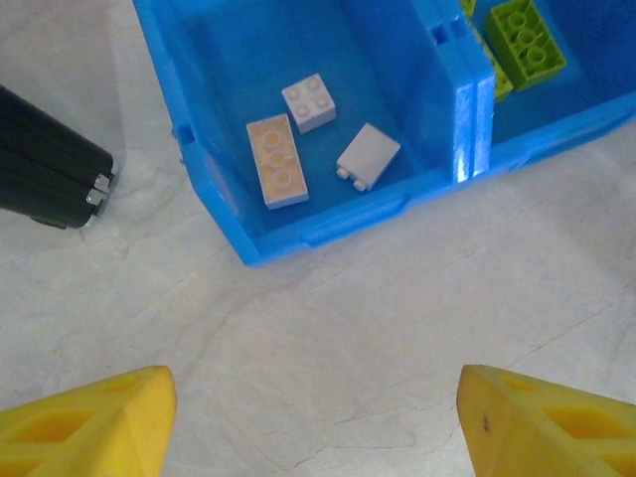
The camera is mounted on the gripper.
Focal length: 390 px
Question: Say the depth of the point at (x=271, y=322). [centimeters] Return JSON.
Answer: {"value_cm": 29.4}

Question: How far from the camera would you say the small white square brick seen at (x=309, y=102) is (centimeters)? Return JSON.
Answer: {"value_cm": 29.4}

Question: please estimate depth for the long cream brick seen at (x=276, y=160)
[centimeters] Return JSON.
Answer: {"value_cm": 28.7}

